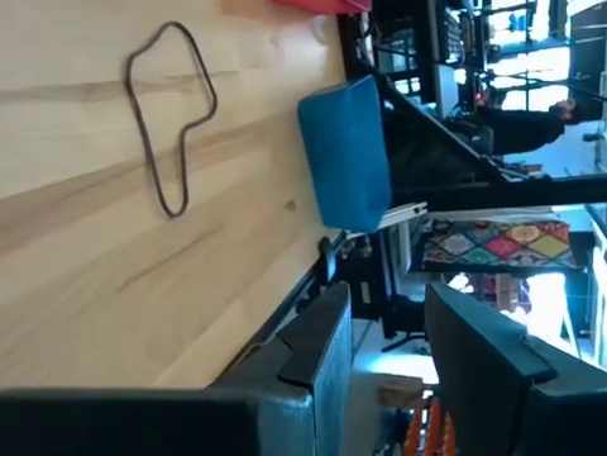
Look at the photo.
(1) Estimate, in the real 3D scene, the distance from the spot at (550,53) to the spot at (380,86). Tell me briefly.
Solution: The spot at (550,53) and the spot at (380,86) are 390.3 cm apart.
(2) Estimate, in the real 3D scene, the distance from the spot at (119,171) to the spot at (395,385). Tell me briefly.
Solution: The spot at (119,171) and the spot at (395,385) are 376.8 cm apart.
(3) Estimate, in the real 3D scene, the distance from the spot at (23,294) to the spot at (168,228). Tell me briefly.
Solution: The spot at (23,294) and the spot at (168,228) are 10.2 cm apart.
